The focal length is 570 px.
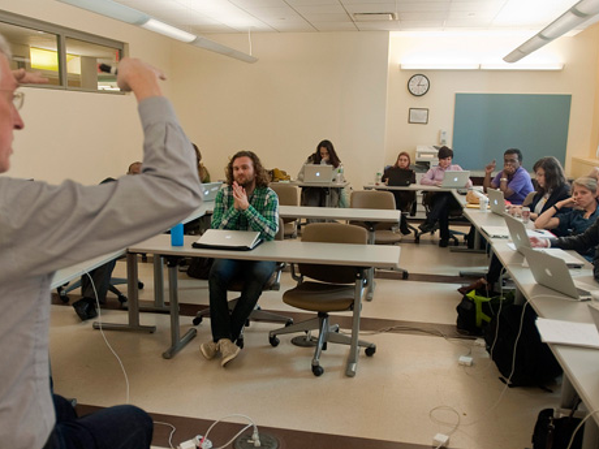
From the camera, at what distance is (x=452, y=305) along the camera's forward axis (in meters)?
5.01

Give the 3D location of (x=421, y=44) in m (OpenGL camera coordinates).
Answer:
(2.12, 3.13, -10.21)

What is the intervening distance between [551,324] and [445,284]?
344cm

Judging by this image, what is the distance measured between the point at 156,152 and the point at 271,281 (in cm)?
343

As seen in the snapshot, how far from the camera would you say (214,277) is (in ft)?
12.5

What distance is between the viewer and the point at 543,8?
7.67 metres

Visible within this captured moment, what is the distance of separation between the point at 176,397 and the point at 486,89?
335 inches

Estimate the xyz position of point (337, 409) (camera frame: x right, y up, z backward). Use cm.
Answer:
(21, -102, -310)

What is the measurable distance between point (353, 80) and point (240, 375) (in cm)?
725

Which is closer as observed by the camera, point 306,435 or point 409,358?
point 306,435

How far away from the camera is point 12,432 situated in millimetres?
995

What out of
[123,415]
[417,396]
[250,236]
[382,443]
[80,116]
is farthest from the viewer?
[80,116]

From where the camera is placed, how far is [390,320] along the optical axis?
4.55 metres

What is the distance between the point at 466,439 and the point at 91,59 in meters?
7.12

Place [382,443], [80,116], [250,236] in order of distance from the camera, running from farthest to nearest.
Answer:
[80,116], [250,236], [382,443]

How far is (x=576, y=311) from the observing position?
255cm

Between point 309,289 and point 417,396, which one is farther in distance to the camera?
point 309,289

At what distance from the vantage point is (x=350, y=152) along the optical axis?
32.7 feet

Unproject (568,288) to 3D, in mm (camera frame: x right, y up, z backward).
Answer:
(1286, -308, -2746)

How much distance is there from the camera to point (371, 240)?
5.55 metres

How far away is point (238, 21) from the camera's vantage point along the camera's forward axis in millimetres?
8854

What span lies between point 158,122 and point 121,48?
328 inches

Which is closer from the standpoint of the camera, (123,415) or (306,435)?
(123,415)
